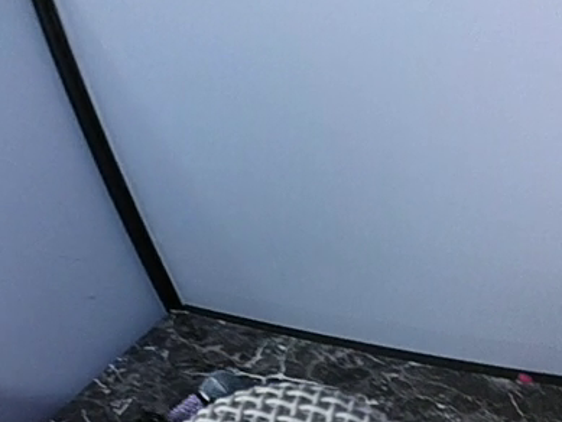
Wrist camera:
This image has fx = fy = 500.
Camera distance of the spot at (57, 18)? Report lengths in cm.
About 81.9 cm.
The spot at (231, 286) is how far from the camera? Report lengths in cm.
I'd say 90.9 cm.
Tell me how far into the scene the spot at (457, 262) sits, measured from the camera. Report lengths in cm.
Roughly 58.4 cm from the viewpoint.
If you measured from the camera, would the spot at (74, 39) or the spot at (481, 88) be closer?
The spot at (481, 88) is in front.
